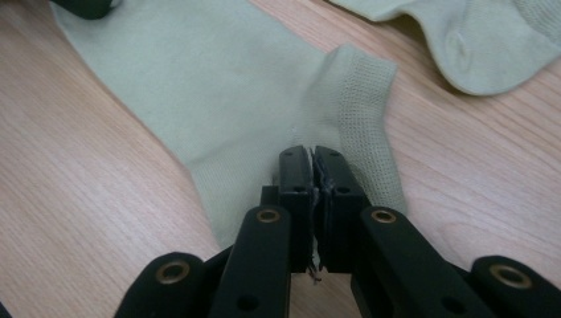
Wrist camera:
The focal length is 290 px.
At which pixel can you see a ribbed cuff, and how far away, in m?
[360, 111], 0.102 m
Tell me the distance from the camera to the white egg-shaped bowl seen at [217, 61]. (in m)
The camera can't see the white egg-shaped bowl from here.
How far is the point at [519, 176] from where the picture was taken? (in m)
about 0.110 m
